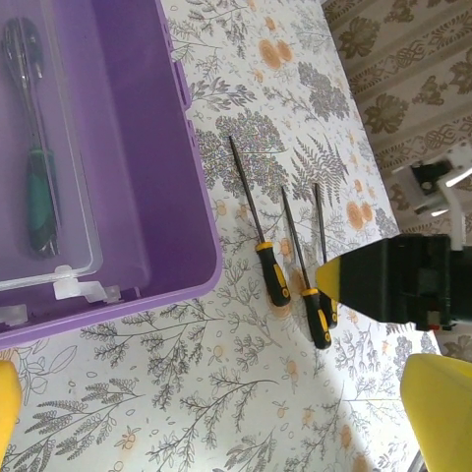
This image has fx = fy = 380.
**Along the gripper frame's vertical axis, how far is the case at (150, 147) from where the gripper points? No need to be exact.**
The case at (150, 147) is 11 millimetres up.

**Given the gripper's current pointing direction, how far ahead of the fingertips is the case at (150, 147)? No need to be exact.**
Around 196 millimetres to go.

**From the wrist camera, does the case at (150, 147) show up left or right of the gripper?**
My answer: left.

